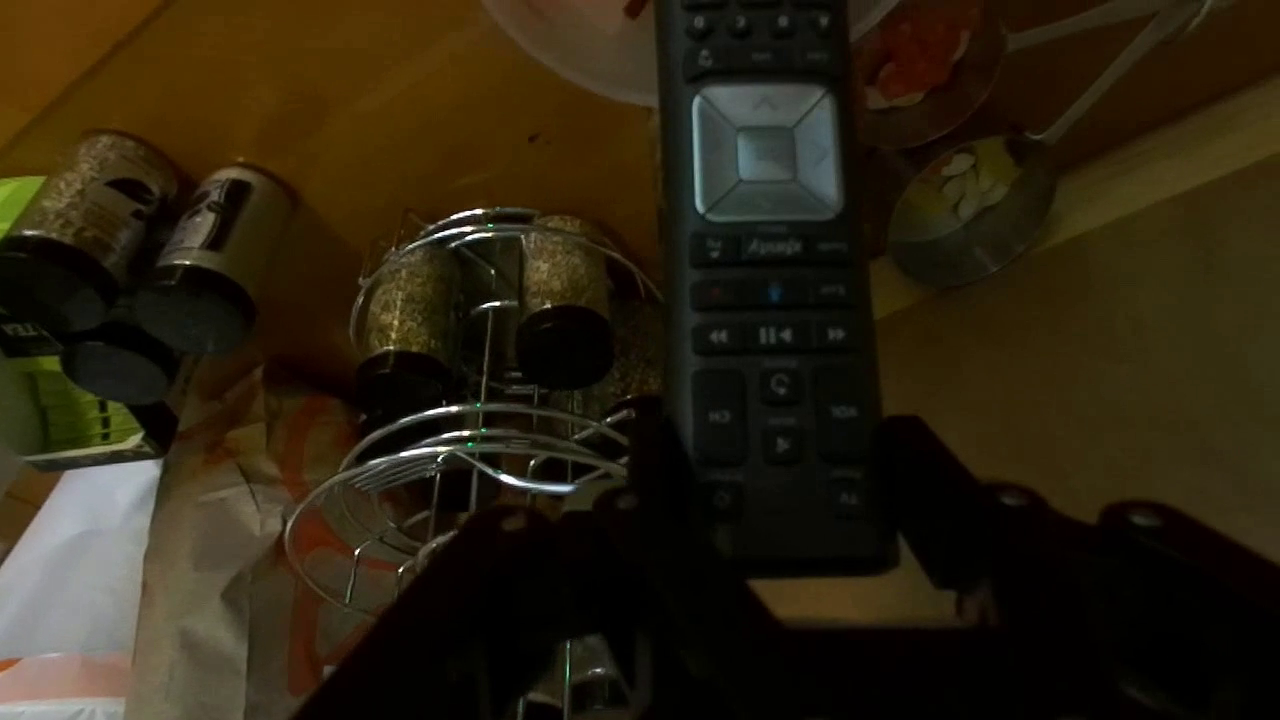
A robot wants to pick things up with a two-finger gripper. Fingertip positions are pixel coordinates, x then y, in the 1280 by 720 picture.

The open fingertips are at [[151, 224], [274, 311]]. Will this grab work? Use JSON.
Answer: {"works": true}

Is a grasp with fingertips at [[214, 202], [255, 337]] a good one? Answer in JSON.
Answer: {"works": true}

